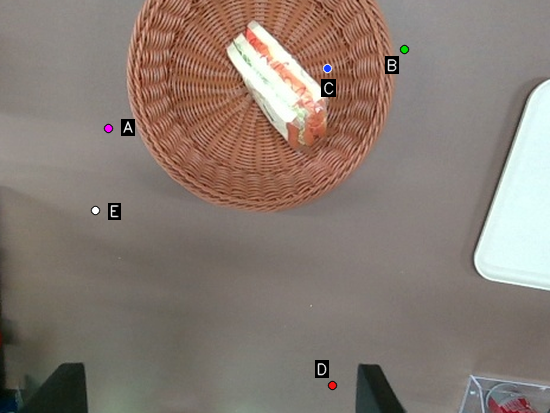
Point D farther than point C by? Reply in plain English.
That's about 0.134 m.
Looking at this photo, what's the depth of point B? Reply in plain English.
0.549 m, roughly.
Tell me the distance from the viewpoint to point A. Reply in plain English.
Around 0.577 m.
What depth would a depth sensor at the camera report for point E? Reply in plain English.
Close to 0.607 m.
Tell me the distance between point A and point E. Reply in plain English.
Roughly 0.112 m in a straight line.
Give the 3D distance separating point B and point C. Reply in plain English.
About 0.093 m apart.
